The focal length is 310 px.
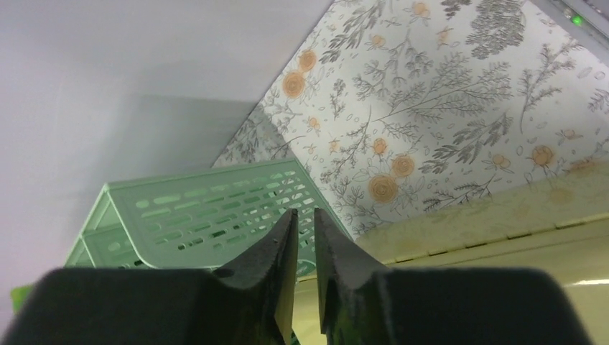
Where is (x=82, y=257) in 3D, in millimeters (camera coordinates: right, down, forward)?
(-248, 90, 340)

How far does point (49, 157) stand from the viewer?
33.8 cm

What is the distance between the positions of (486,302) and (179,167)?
547 millimetres

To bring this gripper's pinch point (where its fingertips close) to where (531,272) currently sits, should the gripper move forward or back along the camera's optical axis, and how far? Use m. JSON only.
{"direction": "back", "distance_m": 0.116}

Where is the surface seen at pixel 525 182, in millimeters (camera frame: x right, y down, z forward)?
(229, 7, 324)

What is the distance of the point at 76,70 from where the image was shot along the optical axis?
27.7cm

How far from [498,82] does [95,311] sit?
0.386 meters

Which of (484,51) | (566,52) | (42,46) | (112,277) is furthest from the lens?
(484,51)

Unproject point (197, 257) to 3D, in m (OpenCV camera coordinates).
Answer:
(-0.095, 0.070, 0.267)

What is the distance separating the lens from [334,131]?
1.436 ft

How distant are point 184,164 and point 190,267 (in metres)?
0.307

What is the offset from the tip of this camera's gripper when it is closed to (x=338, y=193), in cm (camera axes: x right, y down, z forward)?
(4.5, 0.7, 29.7)

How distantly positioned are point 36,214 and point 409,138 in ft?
1.601

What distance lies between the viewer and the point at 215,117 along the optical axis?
1.541 feet

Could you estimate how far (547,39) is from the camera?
29.9cm

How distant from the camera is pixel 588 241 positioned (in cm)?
15.9

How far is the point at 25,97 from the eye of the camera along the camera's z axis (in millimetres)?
269

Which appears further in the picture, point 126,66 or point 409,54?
point 409,54

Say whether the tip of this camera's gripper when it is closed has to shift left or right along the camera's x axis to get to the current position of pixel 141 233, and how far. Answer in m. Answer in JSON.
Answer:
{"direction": "left", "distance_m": 0.133}

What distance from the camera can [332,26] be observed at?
41.7cm

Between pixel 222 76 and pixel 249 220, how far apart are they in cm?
19.7

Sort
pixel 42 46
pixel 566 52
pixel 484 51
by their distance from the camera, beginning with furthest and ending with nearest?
pixel 484 51, pixel 566 52, pixel 42 46

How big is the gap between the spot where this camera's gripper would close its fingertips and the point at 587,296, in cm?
14.4

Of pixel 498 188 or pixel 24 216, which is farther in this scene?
pixel 24 216

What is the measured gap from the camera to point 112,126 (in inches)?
14.05

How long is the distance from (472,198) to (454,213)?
36mm

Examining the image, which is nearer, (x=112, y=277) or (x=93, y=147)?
(x=112, y=277)
